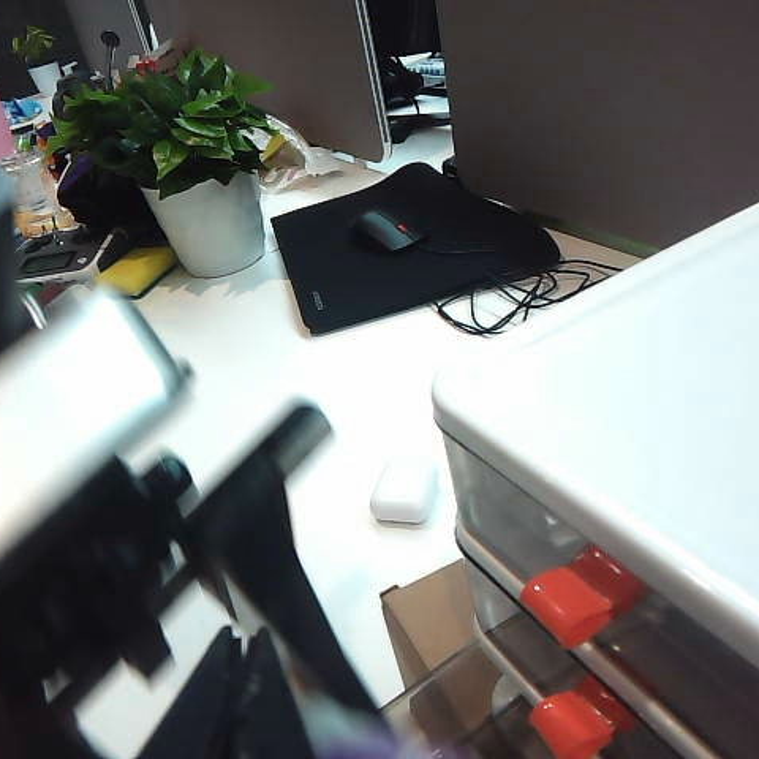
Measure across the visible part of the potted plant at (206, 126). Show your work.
Real size: about 19.5 cm
Edges: (146, 196), (251, 76)
Apparent size = sqrt((251 - 146)^2 + (196 - 76)^2) = 159 px
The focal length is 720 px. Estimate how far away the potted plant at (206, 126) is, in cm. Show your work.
Depth = focal length * real size / apparent size = 720 * 19.5 / 159 = 88.3 cm
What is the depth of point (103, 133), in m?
0.862
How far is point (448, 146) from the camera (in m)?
1.188
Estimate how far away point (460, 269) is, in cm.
77.7
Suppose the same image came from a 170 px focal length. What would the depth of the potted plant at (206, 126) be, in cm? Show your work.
Depth = focal length * real size / apparent size = 170 * 19.5 / 159 = 20.8 cm
